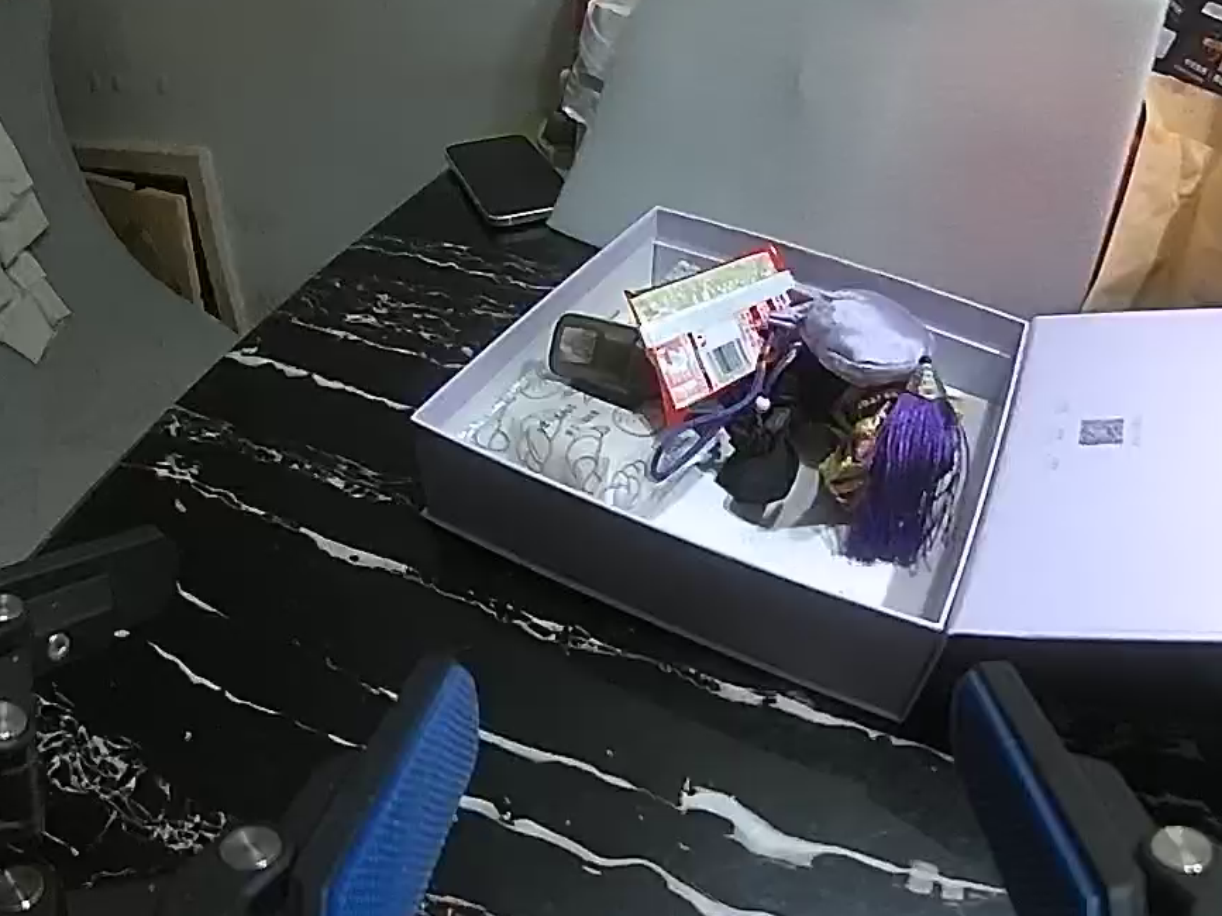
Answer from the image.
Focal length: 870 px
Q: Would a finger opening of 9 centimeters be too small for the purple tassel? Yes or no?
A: No
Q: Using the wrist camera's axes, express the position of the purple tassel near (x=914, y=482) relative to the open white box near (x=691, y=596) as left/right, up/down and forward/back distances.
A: 9.5 centimeters to the right; 4.1 centimeters up; 4.0 centimeters forward
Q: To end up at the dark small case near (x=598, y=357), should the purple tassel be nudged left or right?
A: Left
